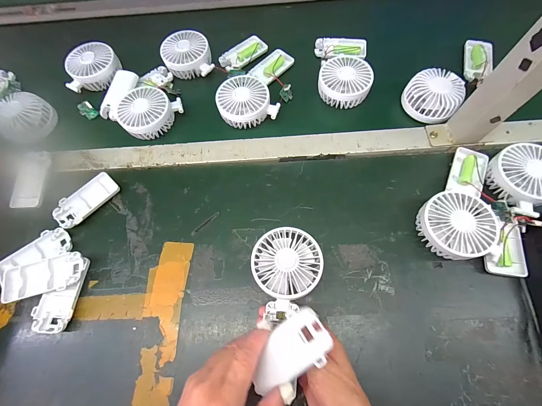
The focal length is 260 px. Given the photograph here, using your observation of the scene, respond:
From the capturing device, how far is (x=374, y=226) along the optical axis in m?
0.375

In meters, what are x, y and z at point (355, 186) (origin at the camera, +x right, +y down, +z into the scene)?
(0.131, -0.025, 0.398)

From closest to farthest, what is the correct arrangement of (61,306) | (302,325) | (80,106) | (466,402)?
(302,325), (466,402), (61,306), (80,106)

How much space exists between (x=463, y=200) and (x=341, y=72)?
0.878 ft

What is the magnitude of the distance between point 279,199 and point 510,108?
1.065 ft

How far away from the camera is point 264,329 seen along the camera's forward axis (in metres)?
0.254

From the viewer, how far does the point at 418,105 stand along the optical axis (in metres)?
0.419

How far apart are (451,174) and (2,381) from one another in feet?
2.179

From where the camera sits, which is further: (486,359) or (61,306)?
(61,306)

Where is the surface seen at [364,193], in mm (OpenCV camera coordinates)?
(143, -15, 394)

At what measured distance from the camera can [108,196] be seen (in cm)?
39.8

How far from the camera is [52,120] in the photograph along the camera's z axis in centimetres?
46.7

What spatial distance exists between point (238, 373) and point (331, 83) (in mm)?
420

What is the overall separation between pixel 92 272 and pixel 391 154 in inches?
19.01

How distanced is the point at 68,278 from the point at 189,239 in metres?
0.159

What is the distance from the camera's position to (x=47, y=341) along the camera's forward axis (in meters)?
0.332

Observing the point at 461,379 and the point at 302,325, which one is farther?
the point at 461,379

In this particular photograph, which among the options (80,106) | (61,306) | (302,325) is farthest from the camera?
(80,106)

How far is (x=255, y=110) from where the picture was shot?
0.417 m

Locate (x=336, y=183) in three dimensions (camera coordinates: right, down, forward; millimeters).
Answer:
(102, -30, 403)

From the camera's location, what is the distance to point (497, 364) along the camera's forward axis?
0.301m

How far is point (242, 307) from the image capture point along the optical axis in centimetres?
34.1

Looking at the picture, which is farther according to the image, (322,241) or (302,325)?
(322,241)
